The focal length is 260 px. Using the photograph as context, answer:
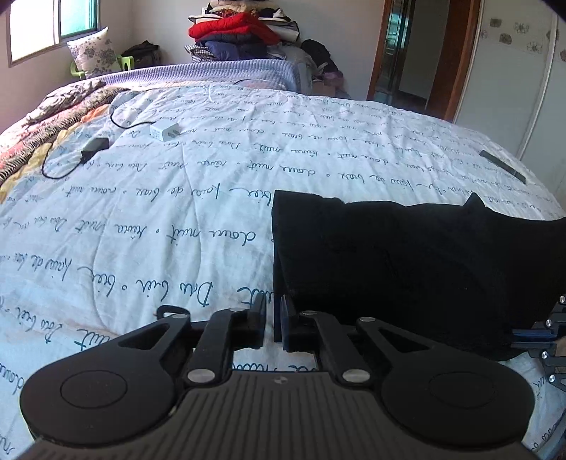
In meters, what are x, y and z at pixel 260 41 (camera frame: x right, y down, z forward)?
(-0.145, -1.502, 1.633)

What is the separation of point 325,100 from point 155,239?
0.61m

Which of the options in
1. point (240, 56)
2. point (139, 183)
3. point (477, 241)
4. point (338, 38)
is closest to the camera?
point (477, 241)

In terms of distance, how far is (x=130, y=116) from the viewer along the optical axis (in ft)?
1.77

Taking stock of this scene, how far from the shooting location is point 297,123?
0.50m

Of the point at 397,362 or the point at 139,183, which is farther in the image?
the point at 139,183

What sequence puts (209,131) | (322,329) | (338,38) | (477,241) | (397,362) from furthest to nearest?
(338,38) > (209,131) > (477,241) > (322,329) > (397,362)

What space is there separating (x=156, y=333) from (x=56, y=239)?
27.2 cm

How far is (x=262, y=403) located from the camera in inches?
1.97

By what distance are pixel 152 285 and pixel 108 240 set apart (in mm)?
87

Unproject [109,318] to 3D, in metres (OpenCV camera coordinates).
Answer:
(-0.145, 0.070, 0.183)

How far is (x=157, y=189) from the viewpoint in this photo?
0.31 metres

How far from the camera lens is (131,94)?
64.4 centimetres

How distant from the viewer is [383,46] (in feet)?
6.50

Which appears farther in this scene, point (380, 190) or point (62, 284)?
point (380, 190)

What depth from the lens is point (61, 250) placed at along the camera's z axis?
0.22m

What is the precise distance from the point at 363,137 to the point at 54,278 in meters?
0.54

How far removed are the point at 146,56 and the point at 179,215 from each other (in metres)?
2.78

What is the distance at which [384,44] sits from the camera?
77.28 inches

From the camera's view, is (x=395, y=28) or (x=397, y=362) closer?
(x=397, y=362)

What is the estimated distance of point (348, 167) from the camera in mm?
381

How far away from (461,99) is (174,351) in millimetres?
2005

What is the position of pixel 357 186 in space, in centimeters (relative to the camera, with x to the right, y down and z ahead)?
(10.6, -6.7, 34.5)
